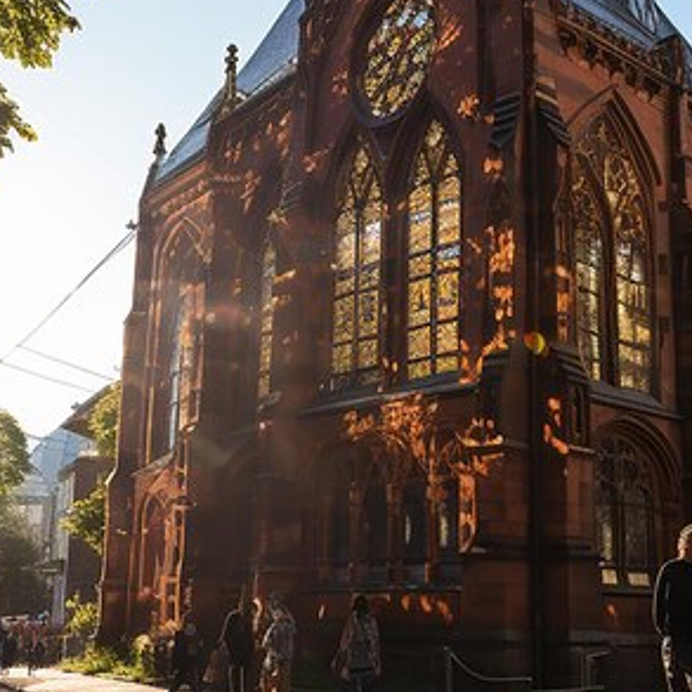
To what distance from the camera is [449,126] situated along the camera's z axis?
18345mm

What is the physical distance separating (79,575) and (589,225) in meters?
37.8

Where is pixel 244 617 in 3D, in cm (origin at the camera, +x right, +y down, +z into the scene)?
(-153, 418, 1462)

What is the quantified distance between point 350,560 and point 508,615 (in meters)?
4.60

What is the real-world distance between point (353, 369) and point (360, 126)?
205 inches

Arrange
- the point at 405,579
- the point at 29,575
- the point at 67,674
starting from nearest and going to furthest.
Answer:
the point at 405,579 → the point at 67,674 → the point at 29,575

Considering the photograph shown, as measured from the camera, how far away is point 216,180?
2512cm

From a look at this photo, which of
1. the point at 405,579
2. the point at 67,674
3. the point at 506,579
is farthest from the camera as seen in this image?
the point at 67,674

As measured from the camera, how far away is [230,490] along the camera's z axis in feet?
74.1

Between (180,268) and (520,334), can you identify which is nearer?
(520,334)

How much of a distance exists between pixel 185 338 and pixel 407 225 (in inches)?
396

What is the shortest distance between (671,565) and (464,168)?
11.8 metres

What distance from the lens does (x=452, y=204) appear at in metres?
18.3

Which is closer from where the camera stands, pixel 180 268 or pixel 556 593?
pixel 556 593

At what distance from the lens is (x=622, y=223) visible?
19.1 m

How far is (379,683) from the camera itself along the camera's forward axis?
1575 cm

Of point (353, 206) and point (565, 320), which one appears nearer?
point (565, 320)

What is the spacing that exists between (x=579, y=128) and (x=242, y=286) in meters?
9.59

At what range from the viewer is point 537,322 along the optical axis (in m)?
15.6

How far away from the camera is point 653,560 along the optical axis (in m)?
17.4

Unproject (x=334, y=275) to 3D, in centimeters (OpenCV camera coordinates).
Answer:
(-19, -148, 2052)

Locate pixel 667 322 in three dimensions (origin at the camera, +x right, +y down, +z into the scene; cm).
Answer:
(648, -48, 1866)

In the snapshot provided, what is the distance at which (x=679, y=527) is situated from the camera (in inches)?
687
